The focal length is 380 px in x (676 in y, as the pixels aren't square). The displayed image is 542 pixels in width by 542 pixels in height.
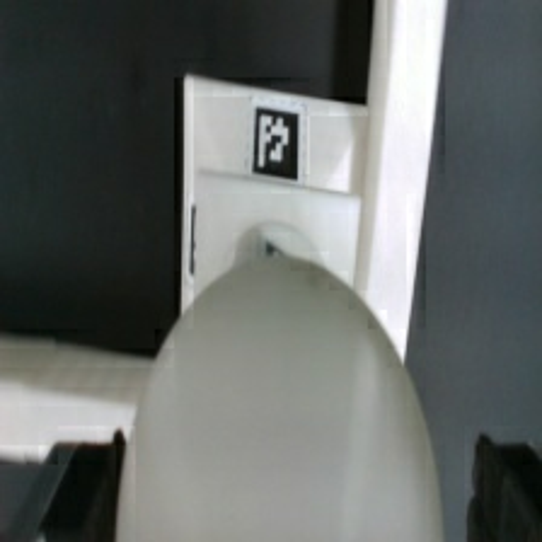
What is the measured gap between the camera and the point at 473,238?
199mm

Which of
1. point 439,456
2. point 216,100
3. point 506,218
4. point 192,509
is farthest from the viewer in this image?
point 439,456

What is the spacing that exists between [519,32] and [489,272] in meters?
0.068

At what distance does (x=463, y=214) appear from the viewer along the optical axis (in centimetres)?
19.7

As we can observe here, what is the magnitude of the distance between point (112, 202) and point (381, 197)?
0.422 ft

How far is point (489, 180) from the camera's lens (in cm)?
19.4

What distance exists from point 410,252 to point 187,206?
10.2 centimetres

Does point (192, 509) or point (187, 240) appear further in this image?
point (187, 240)

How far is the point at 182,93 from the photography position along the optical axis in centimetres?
18.3

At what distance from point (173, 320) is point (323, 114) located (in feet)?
0.319

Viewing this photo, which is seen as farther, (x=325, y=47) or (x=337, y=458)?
(x=325, y=47)

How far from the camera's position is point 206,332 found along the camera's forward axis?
7.5 centimetres

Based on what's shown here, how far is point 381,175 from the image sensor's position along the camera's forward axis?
16.0 centimetres

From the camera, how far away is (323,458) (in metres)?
0.070

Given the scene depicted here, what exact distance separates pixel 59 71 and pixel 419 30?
16.1 cm

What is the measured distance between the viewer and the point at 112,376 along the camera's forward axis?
0.621 ft

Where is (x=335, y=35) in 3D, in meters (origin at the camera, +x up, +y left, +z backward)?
(0.061, -0.028, -0.181)

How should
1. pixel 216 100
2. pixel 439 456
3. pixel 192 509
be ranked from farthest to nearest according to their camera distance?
1. pixel 439 456
2. pixel 216 100
3. pixel 192 509

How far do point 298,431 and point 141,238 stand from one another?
14.4cm

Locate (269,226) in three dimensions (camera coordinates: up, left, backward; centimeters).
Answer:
(0.8, 0.2, -12.9)

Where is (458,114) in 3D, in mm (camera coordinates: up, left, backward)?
(42, -90, -188)

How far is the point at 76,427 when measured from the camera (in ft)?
0.577

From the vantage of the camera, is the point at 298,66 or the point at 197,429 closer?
the point at 197,429
